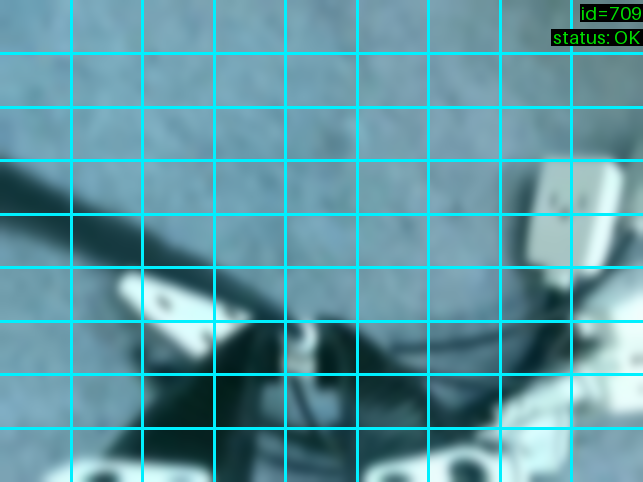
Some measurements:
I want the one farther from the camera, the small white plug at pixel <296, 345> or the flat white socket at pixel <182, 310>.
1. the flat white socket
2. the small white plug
1
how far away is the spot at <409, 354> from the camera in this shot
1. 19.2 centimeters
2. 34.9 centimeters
1
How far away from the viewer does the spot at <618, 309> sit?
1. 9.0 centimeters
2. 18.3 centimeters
2
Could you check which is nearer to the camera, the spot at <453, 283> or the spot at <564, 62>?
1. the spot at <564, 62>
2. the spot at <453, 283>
2
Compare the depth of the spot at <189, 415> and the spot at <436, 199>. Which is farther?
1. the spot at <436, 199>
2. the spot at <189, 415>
1
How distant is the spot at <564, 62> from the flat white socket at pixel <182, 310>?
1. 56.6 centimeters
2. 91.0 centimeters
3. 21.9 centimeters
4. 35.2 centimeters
3
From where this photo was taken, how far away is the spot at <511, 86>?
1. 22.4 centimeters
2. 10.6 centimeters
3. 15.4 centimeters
1
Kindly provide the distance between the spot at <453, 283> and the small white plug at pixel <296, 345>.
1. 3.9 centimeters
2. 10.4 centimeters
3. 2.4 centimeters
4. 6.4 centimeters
2
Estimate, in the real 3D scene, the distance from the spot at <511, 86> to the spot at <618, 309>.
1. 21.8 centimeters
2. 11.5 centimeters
2
